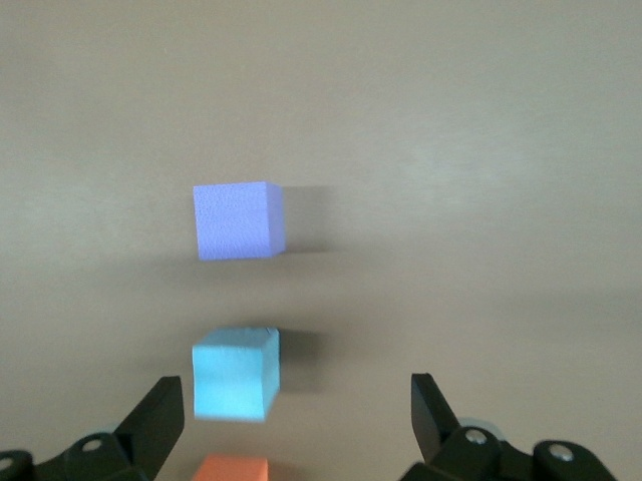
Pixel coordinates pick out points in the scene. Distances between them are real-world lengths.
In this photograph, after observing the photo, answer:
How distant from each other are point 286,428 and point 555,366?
255 mm

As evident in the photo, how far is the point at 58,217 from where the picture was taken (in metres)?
0.383

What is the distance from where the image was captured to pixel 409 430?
363 mm

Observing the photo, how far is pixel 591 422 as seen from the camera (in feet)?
1.128

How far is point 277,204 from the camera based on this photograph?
340mm

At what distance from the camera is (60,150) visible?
0.377 m

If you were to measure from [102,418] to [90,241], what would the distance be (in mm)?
184

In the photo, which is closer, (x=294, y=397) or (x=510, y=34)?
(x=510, y=34)

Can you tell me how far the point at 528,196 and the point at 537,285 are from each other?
0.256 feet

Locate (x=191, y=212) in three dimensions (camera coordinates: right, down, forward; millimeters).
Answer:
(-126, -28, 368)

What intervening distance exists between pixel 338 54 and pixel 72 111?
26.1cm

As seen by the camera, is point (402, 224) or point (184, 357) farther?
point (184, 357)

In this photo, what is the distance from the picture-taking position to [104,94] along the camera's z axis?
36.8cm

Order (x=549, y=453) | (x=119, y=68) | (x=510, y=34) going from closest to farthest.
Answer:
(x=549, y=453) < (x=510, y=34) < (x=119, y=68)

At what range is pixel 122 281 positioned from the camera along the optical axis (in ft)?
1.252

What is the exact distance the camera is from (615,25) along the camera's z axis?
31.5 centimetres

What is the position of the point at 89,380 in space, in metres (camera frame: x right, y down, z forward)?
(-0.240, 0.142, 0.395)

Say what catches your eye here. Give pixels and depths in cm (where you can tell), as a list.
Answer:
- blue block [236,374]: 29.3 cm
- orange block [232,469]
- purple block [238,221]: 30.7 cm
